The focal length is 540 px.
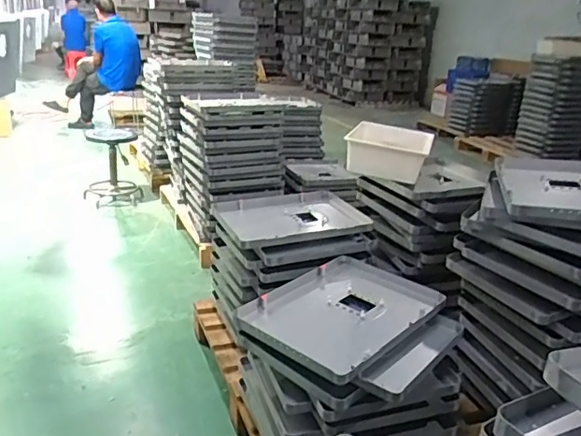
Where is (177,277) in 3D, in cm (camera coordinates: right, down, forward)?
(-51.6, 27.2, 248.5)

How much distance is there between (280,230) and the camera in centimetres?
177.7

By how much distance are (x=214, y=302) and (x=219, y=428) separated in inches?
20.43

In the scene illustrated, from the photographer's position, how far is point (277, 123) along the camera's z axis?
8.760ft

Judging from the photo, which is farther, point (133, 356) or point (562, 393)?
point (133, 356)

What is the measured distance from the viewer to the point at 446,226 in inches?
68.34

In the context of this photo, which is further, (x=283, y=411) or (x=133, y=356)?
(x=133, y=356)

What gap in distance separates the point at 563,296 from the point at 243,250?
874mm

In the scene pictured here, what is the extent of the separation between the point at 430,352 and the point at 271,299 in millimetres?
425

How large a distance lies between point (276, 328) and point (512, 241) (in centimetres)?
66.5

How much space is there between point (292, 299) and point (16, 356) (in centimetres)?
108.8

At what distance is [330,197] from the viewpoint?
203.5cm

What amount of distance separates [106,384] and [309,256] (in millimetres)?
816

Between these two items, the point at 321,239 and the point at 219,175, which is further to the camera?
the point at 219,175

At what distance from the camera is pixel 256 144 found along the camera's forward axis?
2683mm

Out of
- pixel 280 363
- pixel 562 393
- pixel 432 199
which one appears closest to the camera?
pixel 562 393

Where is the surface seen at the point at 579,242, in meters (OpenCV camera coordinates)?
(0.705, 0.060, 1.322)

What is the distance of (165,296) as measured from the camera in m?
2.39

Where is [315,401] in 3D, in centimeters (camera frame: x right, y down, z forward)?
(5.4, 40.2, 118.8)

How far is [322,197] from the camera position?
2.05m

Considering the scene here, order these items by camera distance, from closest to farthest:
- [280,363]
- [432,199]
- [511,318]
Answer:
[280,363] < [511,318] < [432,199]

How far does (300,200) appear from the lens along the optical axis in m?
2.05

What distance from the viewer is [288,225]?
1825 mm
